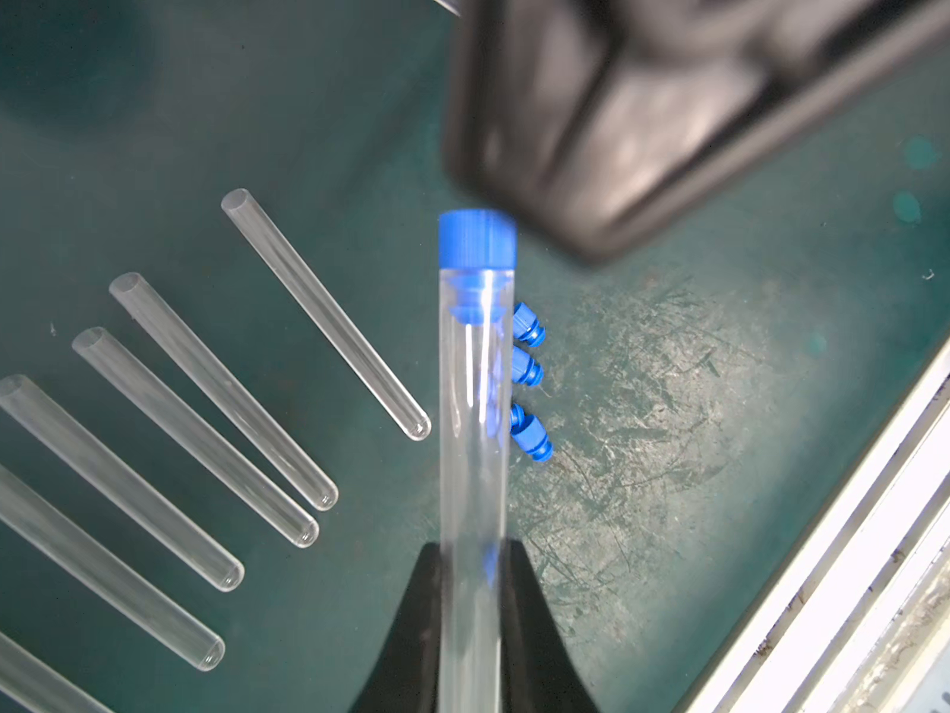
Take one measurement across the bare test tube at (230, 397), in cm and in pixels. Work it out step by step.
True size ≈ 15.5 cm
Opposite edges: (119, 277), (331, 506)
Apparent size = √((331 - 119)² + (506 - 277)²) = 312 px
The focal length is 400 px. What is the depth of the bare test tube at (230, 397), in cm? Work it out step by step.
Distance = focal length × true size / apparent size = 400 × 15.5 / 312 = 19.9 cm
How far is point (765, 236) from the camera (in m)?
0.212
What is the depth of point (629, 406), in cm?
21.0
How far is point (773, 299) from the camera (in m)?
0.212
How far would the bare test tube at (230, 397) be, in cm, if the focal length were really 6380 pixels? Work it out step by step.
Distance = focal length × true size / apparent size = 6380 × 15.5 / 312 = 317.0 cm
